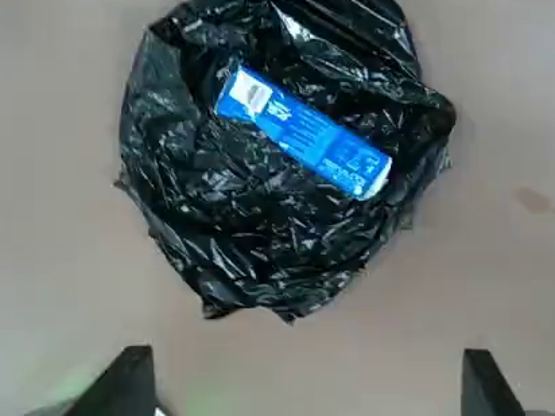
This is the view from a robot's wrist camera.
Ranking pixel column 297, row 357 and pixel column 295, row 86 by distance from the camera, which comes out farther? pixel column 297, row 357
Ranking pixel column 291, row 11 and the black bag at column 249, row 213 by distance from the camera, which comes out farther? the black bag at column 249, row 213
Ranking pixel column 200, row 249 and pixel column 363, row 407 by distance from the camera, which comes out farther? pixel column 363, row 407
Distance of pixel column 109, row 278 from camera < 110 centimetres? yes
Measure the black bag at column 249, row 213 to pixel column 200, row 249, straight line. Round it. about 7 centimetres
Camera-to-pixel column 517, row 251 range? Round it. about 61 centimetres
